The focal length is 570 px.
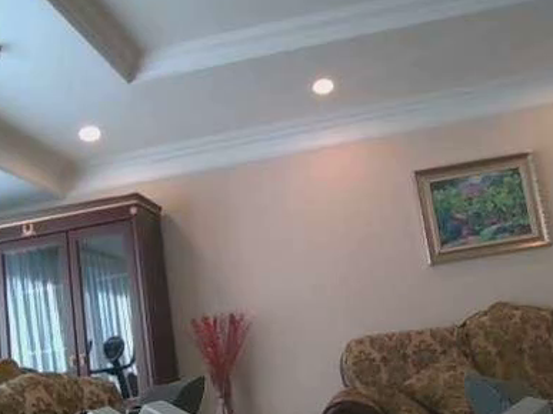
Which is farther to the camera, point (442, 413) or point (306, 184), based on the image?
point (306, 184)

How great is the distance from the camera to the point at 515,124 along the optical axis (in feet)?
12.646

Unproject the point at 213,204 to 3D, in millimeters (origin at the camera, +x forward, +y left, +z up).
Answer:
(4096, 444, 5)

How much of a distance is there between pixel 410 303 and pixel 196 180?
5.764 ft

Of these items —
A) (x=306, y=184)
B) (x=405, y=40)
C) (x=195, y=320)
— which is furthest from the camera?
(x=306, y=184)

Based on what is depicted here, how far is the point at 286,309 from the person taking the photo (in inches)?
150.55

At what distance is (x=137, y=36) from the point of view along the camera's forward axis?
3.084 metres

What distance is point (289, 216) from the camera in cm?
397.7

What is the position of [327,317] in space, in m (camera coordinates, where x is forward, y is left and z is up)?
(3.761, -0.352, -0.755)

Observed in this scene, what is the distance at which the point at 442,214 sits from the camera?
3.780m

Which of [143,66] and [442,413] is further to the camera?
[143,66]

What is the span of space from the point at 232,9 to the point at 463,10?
3.965 feet

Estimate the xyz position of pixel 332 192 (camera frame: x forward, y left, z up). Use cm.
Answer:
(396.5, -39.5, 9.7)

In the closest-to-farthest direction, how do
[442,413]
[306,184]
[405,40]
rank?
1. [442,413]
2. [405,40]
3. [306,184]

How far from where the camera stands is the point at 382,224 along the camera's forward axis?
3.848m

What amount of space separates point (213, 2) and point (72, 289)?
78.55 inches

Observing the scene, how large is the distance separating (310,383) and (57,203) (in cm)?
232.8

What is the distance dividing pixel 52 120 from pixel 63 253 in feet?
2.772

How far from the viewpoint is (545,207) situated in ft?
12.090

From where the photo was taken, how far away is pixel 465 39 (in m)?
3.290

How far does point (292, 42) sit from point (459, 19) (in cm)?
90.8

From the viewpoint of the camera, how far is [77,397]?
6.972 ft

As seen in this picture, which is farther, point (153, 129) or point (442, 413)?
point (153, 129)
